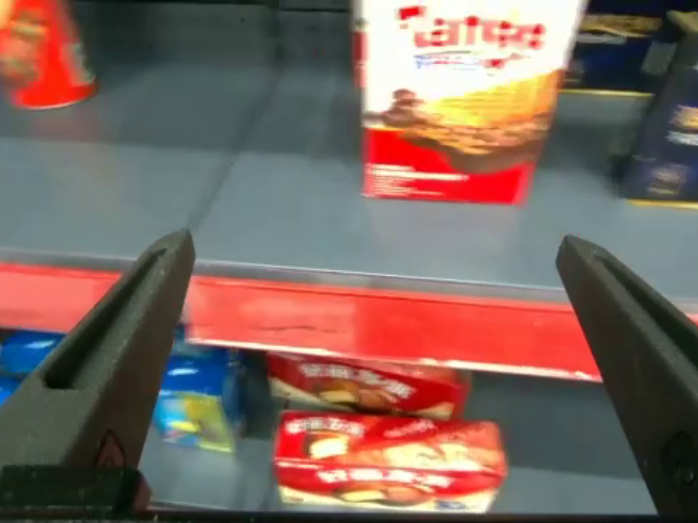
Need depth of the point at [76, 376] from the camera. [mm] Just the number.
79
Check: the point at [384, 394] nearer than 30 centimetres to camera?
nope
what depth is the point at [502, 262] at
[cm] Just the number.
25.9
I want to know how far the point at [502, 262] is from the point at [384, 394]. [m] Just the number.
0.279
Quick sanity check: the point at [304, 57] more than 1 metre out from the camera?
nope
